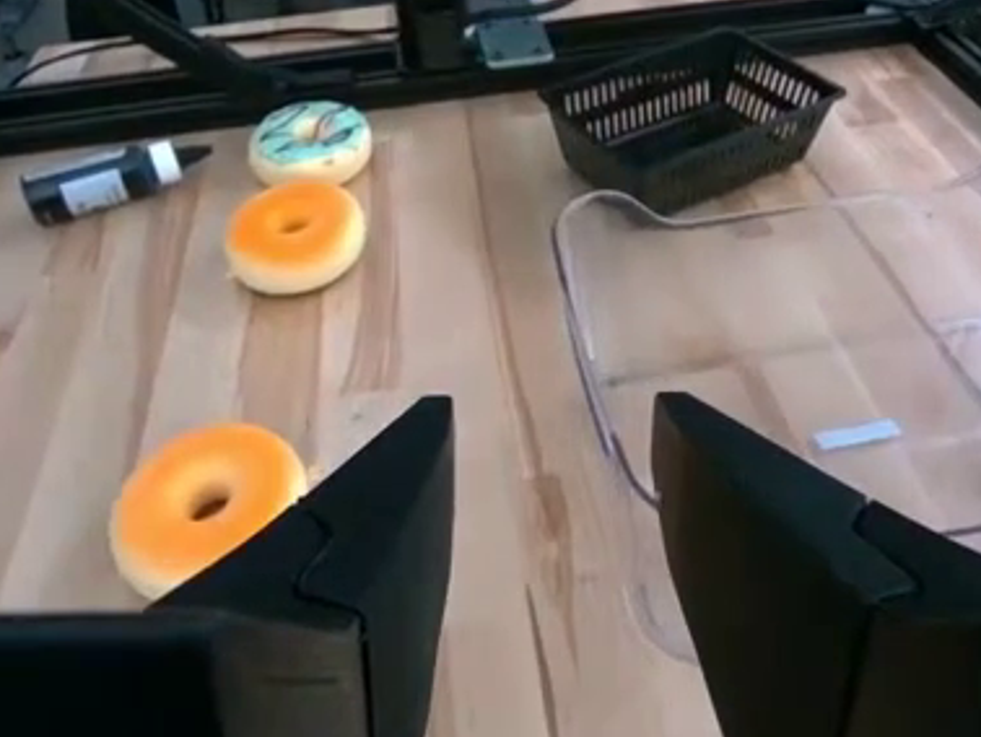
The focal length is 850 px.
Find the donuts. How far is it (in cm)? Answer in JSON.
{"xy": [206, 496], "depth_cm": 36.1}
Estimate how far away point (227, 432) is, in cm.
37.6
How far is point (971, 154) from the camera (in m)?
0.536
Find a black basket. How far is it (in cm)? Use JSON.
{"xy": [689, 118], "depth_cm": 58.2}
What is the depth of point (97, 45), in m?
0.729
